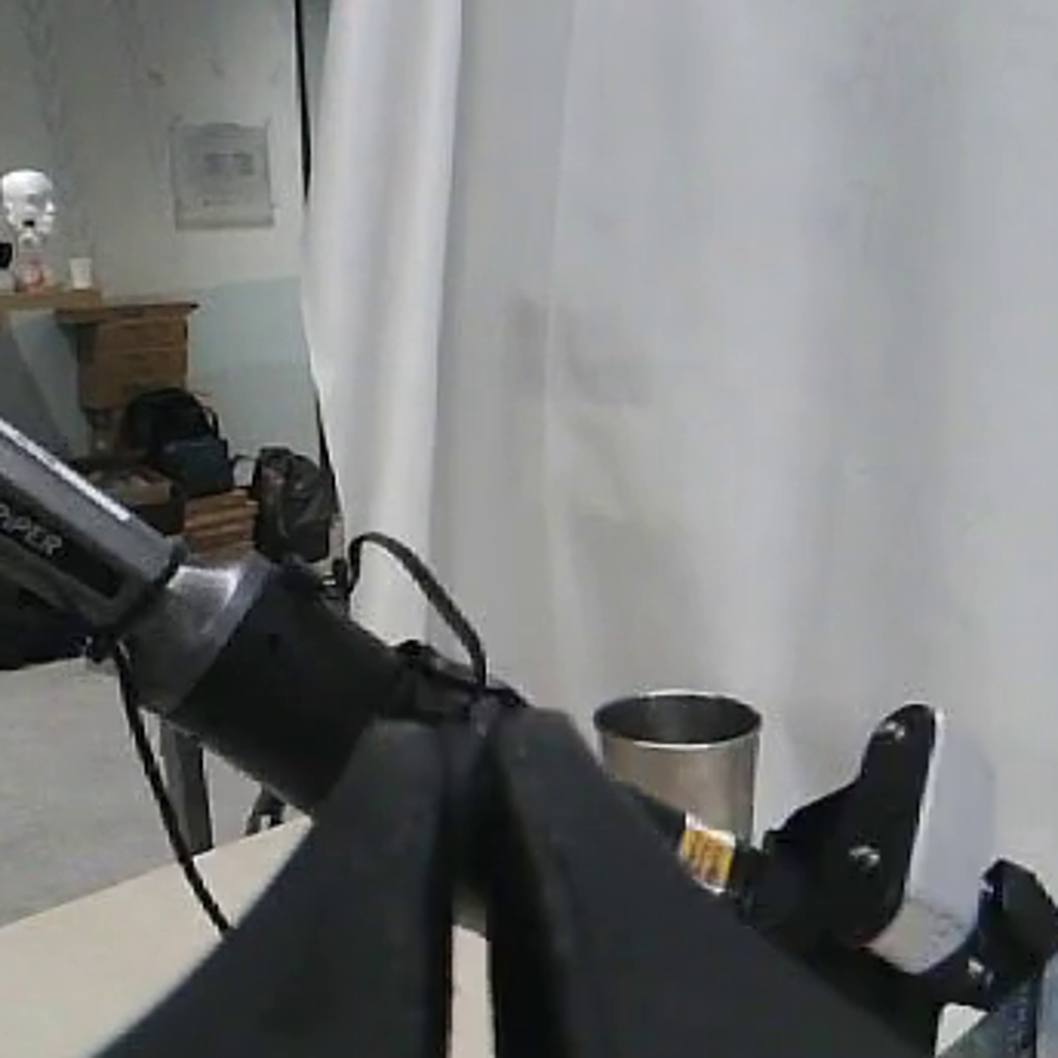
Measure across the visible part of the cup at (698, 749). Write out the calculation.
Physical span ~ 8.8 cm
Edges: (607, 704), (755, 778)
Span in the image = sqrt((755 - 607)**2 + (778 - 704)**2) = 165 px
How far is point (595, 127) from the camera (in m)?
0.917
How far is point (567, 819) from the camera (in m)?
0.096
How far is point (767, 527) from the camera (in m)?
0.869
